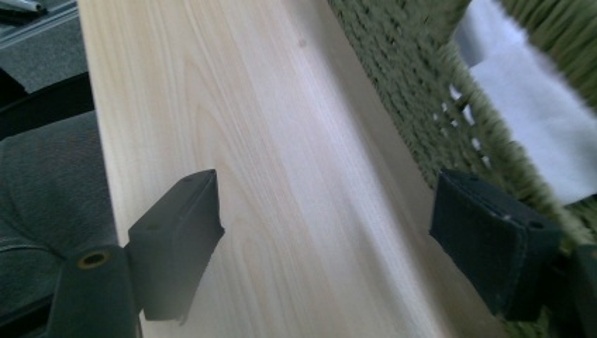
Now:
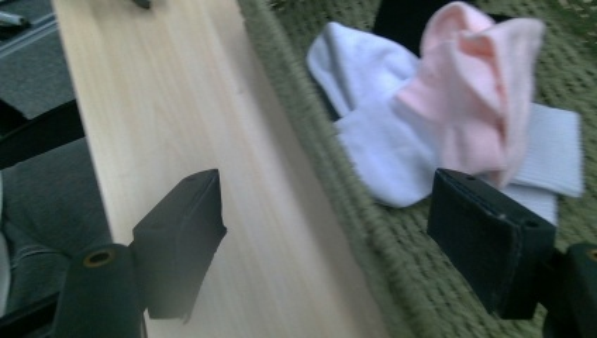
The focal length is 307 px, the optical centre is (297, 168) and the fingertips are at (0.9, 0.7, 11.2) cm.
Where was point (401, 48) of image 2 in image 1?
out of view
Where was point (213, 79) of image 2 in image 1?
[266, 28]
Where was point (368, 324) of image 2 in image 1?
out of view
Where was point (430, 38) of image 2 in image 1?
out of view
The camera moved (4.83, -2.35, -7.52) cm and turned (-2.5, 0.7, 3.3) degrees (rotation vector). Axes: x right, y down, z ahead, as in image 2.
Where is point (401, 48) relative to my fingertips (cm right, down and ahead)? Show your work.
In image 1: out of view, so can't triangulate
Estimated depth ≈ 23.8 cm
Right of the camera = (x - centre x) * depth / focal length = (401 - 297) * 23.8 / 307 = 8.1 cm
Down from the camera = (y - centre y) * depth / focal length = (48 - 168) * 23.8 / 307 = -9.3 cm
Offset = (right, down, depth) - fingertips = (8.1, -9.3, 23.8) - (0.9, 0.7, 11.2) = (7.2, -10.0, 12.6) cm
Between the fingers? no
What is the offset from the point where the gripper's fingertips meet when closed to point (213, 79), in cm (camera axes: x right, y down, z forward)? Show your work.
In image 1: (266, 28)
Lens distortion: small
Corrected for the turn = (266, 28) rotated by (2.5, -0.7, -3.3) degrees = (253, 13)
Parallax in y = 13 - 79 = -66 px
Pixels from centre = 13 - 168 = -155 px
Depth = (focal length * move down - pixels from centre * move ahead) / parallax = (307 * (-2.35) - (-155) * (-7.52)) / (-66) = (-721.45 - 1165.6) / (-66) = -1887.05 / (-66) = 28.6 cm
Right of the camera = (x - centre x) * depth / focal length = (213 - 297) * 28.6 / 307 = -7.8 cm
Down from the camera = (y - centre y) * depth / focal length = (79 - 168) * 28.6 / 307 = -8.3 cm
Offset = (right, down, depth) - fingertips = (-7.8, -8.3, 28.6) - (0.9, 0.7, 11.2) = (-8.7, -9.0, 17.4) cm
Between the fingers? no
